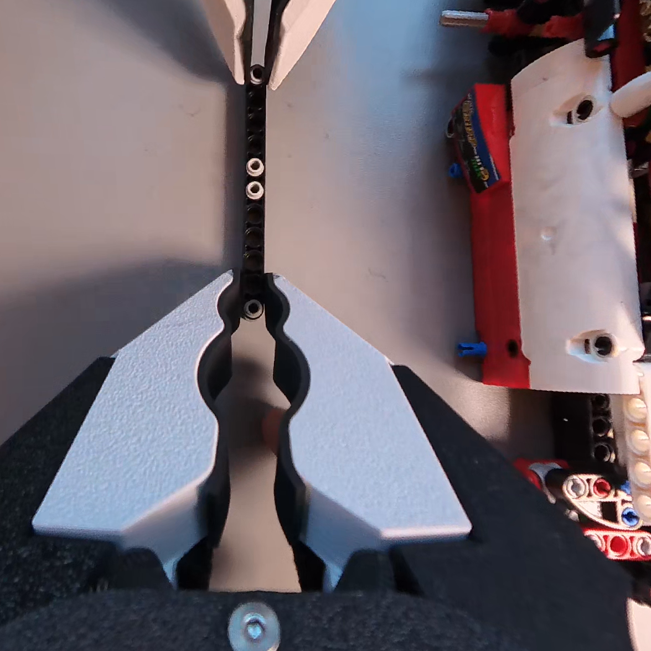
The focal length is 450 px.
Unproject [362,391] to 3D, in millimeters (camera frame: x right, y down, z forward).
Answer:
(6, 13, 90)

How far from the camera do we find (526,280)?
14.4 centimetres

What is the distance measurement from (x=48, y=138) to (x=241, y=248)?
0.077 m

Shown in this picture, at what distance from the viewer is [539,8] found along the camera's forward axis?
15.5 centimetres

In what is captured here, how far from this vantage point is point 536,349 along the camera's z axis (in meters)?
0.140

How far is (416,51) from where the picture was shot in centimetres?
17.4

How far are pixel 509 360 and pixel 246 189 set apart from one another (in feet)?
0.331

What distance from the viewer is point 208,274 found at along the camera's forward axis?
0.150m

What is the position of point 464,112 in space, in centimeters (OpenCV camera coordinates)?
(4.4, -7.2, 15.7)

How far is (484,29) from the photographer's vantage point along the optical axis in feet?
0.537

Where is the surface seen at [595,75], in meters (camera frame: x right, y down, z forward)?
(0.070, -0.068, 0.132)

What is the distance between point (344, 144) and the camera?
6.49 inches

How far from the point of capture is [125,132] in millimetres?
147

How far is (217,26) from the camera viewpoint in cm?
12.7

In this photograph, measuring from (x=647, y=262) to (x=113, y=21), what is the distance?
20.6 centimetres
